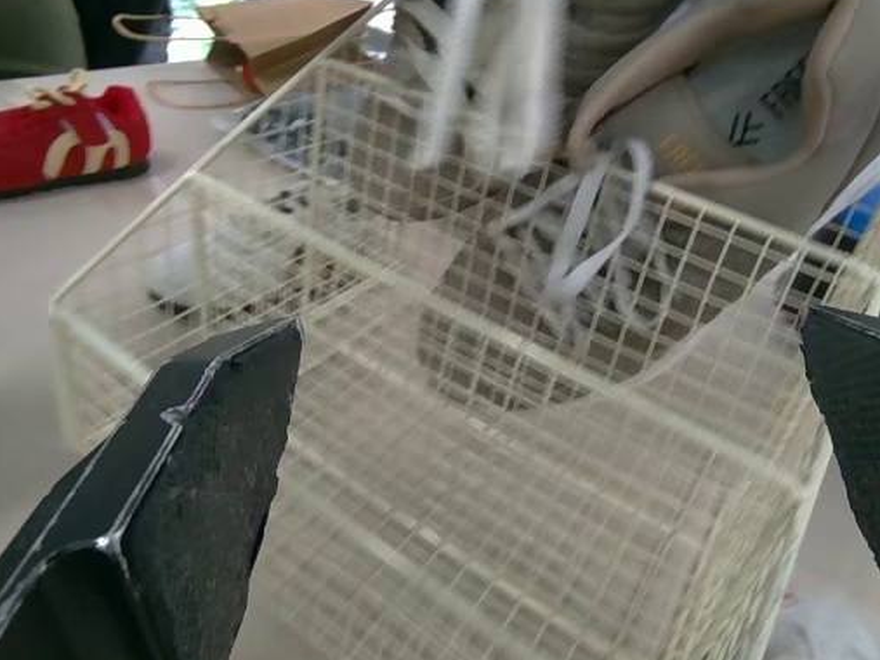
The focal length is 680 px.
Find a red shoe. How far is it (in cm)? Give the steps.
Location: (70, 138)
Edges: (32, 91), (48, 189)
Apparent size = √((48 − 32)² + (189 − 91)²) = 99 px
Actual size ≈ 6.9 cm
Depth = focal length × actual size / apparent size = 680 × 6.9 / 99 = 47.4 cm
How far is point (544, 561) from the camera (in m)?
0.311
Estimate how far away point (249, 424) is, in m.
0.081
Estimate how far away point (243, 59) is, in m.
0.715
